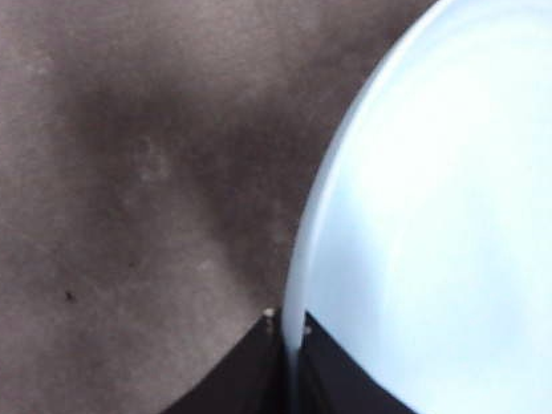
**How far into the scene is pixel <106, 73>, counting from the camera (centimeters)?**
That's 29 cm.

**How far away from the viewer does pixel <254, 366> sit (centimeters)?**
Close to 10 cm.

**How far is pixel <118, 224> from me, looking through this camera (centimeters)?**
28 cm.

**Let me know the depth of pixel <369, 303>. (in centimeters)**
About 16 cm.

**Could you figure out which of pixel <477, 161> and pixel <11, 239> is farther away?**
Pixel <11, 239> is more distant.

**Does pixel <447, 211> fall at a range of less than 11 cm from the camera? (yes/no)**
no

